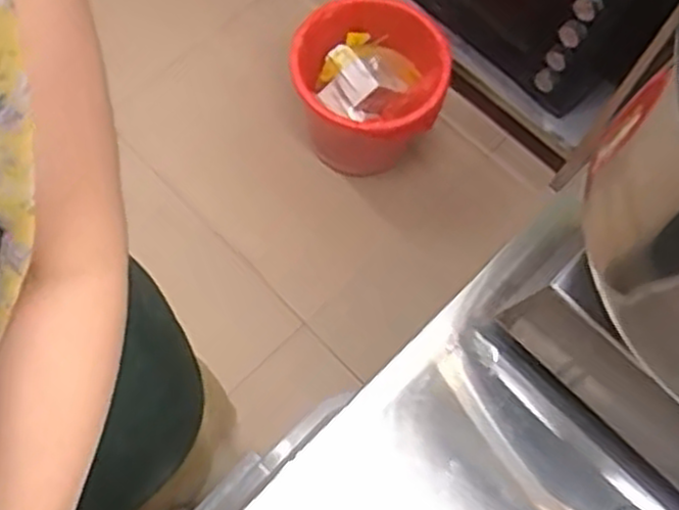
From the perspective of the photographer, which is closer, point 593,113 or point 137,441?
point 137,441

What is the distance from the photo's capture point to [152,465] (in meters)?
0.73

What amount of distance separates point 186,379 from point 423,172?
1021 millimetres

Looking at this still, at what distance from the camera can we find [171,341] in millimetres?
737

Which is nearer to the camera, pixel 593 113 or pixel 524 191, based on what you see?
pixel 593 113

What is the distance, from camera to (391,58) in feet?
4.72

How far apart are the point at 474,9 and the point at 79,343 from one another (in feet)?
3.92

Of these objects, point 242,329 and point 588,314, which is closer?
point 588,314

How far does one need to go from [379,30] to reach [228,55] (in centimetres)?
44.1

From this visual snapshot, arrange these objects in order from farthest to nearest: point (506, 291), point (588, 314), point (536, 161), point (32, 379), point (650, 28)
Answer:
1. point (536, 161)
2. point (650, 28)
3. point (506, 291)
4. point (588, 314)
5. point (32, 379)

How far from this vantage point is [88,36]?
31.2 cm

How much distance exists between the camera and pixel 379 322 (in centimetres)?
140.2

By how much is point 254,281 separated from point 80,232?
3.731 ft

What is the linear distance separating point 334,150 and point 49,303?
1.22m

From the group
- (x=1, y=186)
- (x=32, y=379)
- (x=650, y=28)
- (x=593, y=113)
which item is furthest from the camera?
(x=593, y=113)

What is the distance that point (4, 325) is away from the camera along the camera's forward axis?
0.36 m

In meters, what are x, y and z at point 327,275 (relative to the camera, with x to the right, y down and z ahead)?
(-0.025, 0.037, 1.475)

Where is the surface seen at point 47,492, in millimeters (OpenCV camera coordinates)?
(-141, 114, 374)

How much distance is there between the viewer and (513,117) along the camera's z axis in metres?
1.51

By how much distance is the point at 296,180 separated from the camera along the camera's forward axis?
1.55m

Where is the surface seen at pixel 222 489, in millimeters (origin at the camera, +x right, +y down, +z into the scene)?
(-131, 257, 869)

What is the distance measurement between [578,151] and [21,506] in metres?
1.27

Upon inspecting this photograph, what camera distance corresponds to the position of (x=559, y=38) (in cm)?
128.7
